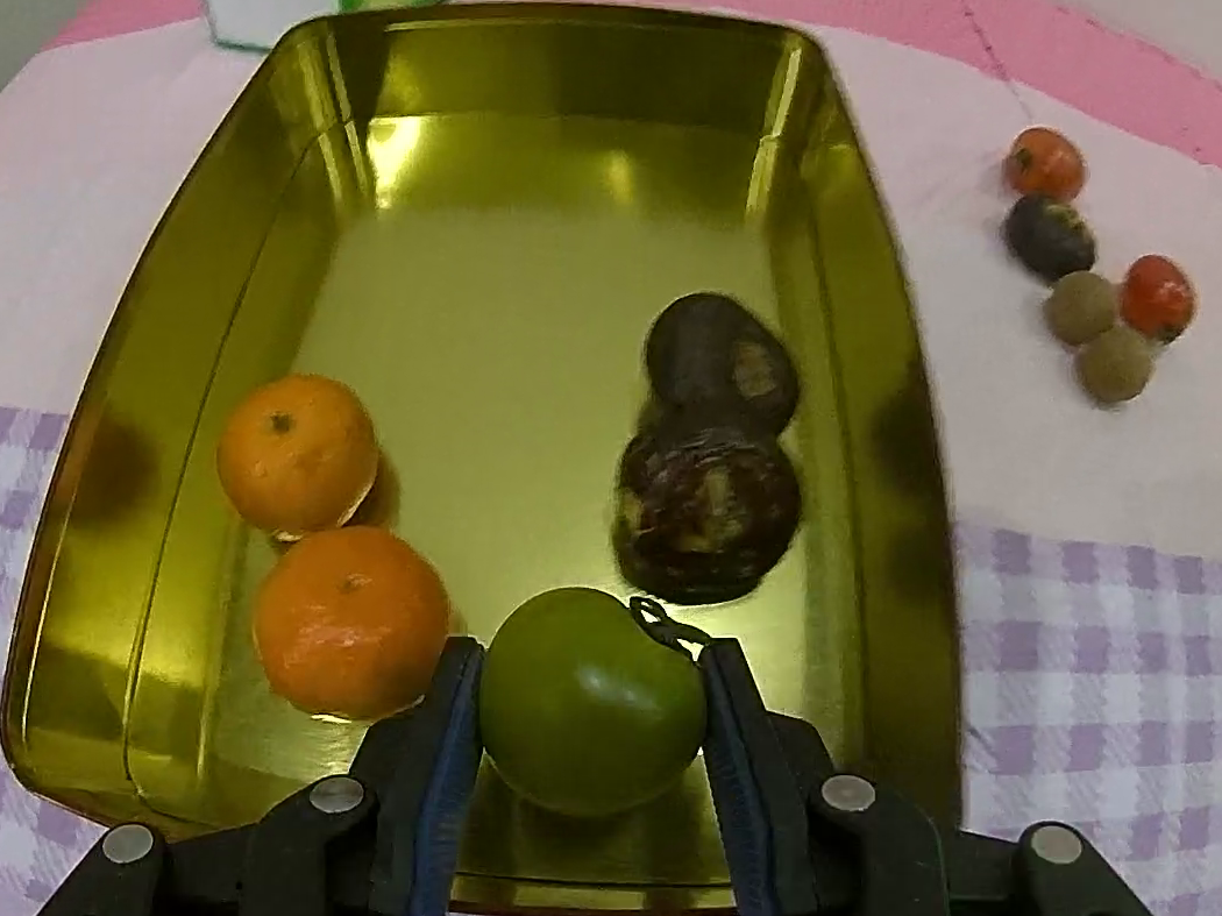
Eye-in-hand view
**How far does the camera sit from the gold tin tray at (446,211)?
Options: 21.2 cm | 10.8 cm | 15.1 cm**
21.2 cm

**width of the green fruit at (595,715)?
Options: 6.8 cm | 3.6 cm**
3.6 cm

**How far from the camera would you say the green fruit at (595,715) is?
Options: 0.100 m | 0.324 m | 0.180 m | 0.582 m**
0.100 m

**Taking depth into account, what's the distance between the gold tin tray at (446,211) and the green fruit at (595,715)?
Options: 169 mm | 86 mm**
169 mm

